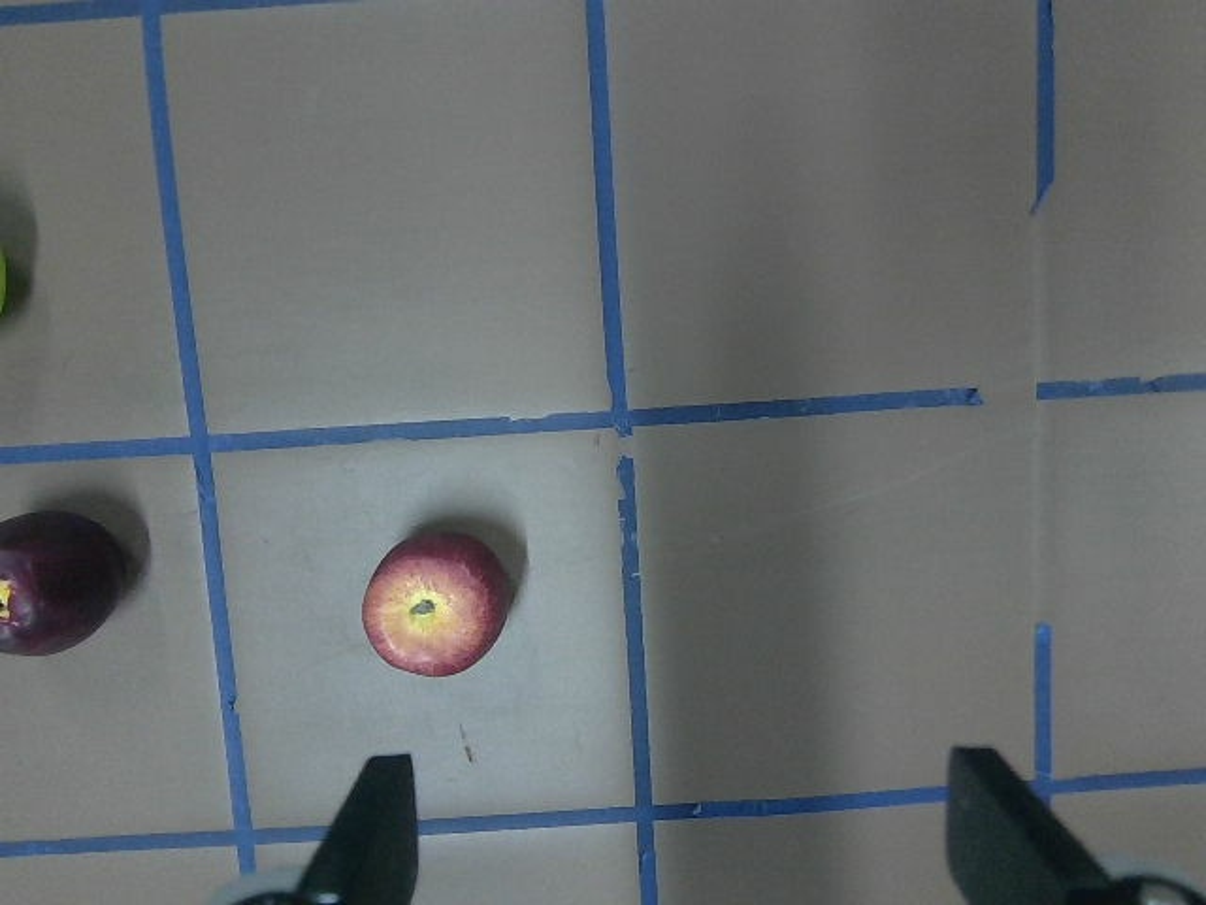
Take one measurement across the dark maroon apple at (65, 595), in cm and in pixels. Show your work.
True span ≈ 7.6 cm
Edges: (65, 511), (65, 649)
Span in the image = 649 - 511 = 138 px
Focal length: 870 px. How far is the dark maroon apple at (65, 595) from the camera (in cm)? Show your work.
Distance = focal length * true span / span in the image = 870 * 7.6 / 138 = 47.9 cm
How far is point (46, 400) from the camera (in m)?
0.49
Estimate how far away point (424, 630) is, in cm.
44.9
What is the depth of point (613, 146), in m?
0.48
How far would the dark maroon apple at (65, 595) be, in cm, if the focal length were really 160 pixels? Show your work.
Distance = focal length * true span / span in the image = 160 * 7.6 / 138 = 8.8 cm
